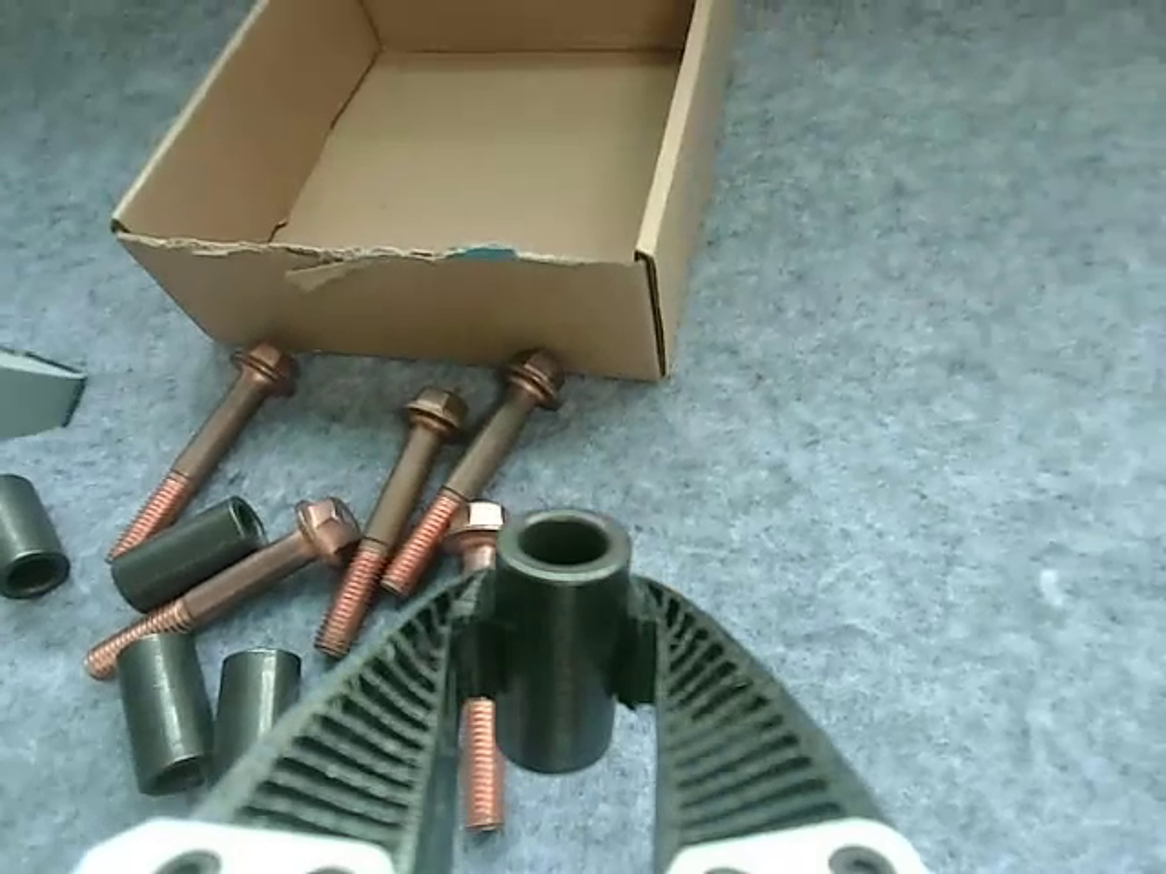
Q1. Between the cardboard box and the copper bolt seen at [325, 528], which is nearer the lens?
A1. The nearer one is the copper bolt.

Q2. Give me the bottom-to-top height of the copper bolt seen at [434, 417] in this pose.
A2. It's 1.6 cm tall.

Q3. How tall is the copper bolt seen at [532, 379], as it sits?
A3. It's 1.6 cm tall.

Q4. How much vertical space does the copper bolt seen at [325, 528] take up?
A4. It stands 1.7 cm high.

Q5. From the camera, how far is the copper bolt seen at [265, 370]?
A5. About 24.1 cm from the camera.

